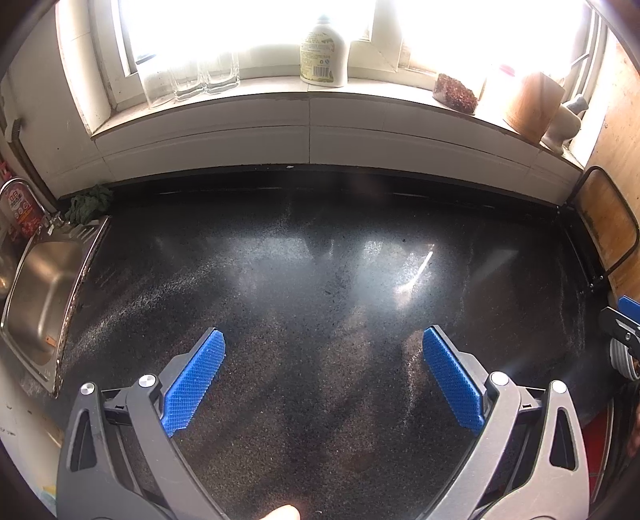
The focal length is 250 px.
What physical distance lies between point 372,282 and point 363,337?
0.08 meters

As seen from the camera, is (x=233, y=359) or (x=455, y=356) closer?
(x=455, y=356)

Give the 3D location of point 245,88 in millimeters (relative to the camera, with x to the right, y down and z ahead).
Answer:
(-118, -266, 302)

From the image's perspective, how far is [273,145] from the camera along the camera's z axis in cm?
36.7

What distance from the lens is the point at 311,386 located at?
0.25 meters

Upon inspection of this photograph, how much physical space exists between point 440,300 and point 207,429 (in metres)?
0.34

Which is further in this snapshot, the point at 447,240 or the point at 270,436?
the point at 447,240

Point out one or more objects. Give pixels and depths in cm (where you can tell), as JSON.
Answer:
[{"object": "dark speckled countertop", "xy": [320, 260], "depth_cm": 34.2}, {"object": "steel sink", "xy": [36, 292]}, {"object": "green rag", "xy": [88, 202]}, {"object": "bottle", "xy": [324, 52], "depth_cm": 24.9}]

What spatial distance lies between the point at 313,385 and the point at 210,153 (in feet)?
1.29

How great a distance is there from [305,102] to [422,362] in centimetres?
38.4

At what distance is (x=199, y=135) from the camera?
33.5 cm

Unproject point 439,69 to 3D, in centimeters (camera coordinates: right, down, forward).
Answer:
(20.8, -33.5, 29.8)

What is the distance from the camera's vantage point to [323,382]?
0.26m

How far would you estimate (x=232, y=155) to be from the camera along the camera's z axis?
1.239 ft

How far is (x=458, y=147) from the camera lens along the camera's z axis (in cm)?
34.3

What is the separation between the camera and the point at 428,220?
0.39 meters

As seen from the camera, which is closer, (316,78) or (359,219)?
(316,78)

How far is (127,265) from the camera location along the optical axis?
1.071 ft
